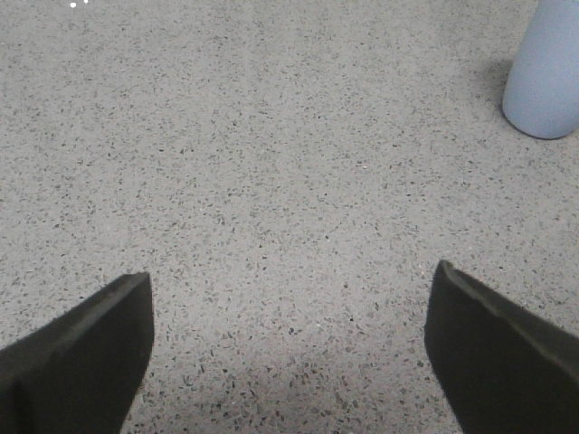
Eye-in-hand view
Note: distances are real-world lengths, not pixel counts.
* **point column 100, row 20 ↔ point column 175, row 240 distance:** 9.3 inches
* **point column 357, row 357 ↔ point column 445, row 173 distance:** 5.7 inches
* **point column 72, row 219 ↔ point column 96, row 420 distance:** 8.4 inches
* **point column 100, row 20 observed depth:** 15.2 inches
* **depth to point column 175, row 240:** 10.5 inches
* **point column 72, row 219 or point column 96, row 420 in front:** point column 96, row 420
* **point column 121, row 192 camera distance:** 11.2 inches
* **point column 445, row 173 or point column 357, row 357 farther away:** point column 445, row 173
